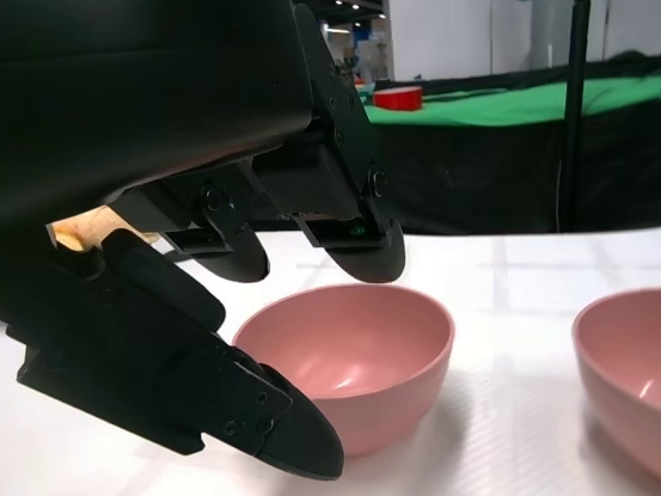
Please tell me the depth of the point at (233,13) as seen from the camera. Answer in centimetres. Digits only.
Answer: 7.4
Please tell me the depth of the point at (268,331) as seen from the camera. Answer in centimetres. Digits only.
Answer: 27.4
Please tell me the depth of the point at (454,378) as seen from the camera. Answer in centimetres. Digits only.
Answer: 29.7
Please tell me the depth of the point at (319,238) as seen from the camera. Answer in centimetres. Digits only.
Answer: 14.4
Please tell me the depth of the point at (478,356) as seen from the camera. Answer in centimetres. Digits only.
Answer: 31.5
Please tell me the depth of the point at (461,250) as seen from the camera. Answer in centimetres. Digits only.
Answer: 49.0
